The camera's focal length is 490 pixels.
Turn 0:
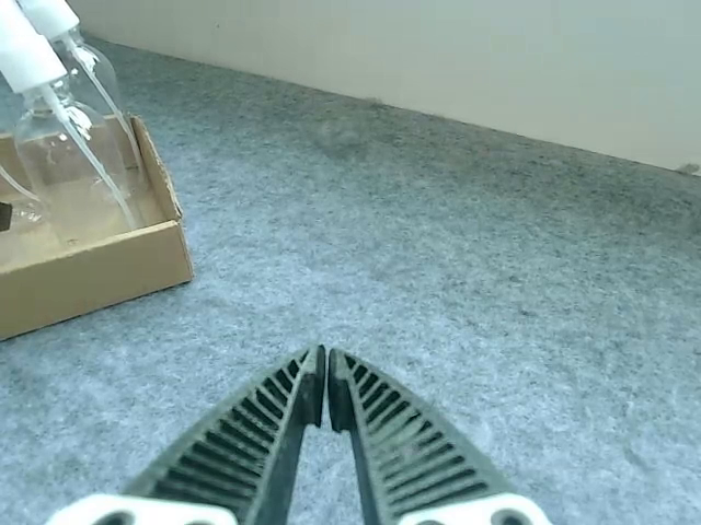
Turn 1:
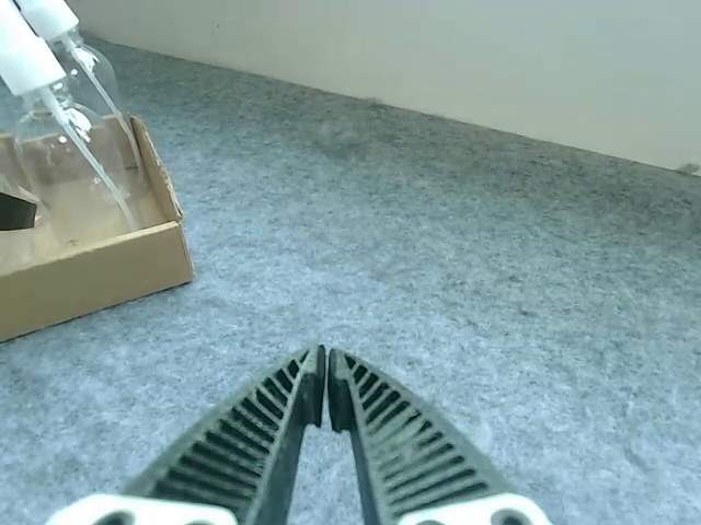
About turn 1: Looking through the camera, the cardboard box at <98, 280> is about twenty-five centimetres away.
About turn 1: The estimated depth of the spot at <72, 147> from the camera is twenty-three centimetres.
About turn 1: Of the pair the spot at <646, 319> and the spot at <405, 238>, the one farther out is the spot at <405, 238>.
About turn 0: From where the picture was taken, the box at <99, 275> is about twenty-five centimetres away.
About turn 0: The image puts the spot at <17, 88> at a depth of twenty centimetres.
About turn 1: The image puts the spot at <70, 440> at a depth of twenty centimetres.
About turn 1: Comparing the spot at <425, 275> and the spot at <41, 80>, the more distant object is the spot at <425, 275>.
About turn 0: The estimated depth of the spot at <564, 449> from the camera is twenty-one centimetres.
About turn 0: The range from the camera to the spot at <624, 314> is twenty-seven centimetres.
